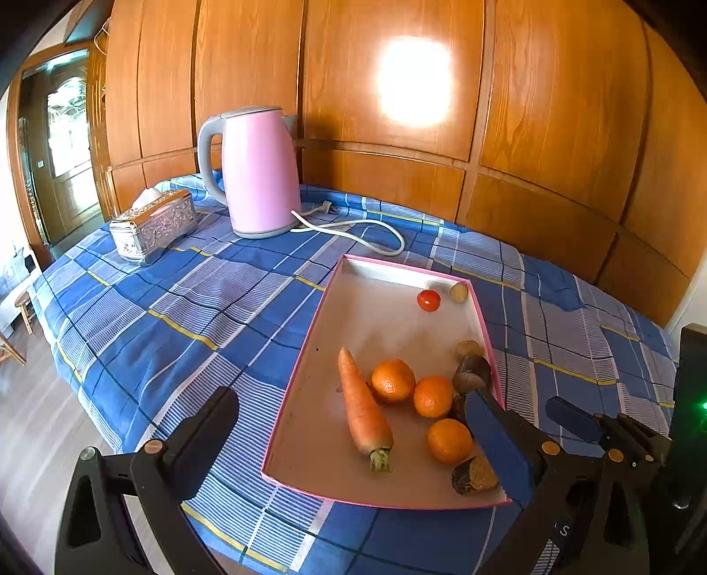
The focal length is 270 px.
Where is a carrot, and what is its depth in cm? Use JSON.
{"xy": [371, 434], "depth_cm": 18.4}
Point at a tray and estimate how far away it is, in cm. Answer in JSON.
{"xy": [369, 312], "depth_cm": 33.0}
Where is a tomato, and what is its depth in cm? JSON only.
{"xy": [428, 298], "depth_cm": 33.2}
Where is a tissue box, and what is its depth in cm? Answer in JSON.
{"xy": [141, 232], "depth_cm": 37.0}
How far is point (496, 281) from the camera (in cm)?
41.4
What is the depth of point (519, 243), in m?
0.50
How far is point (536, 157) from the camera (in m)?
0.38
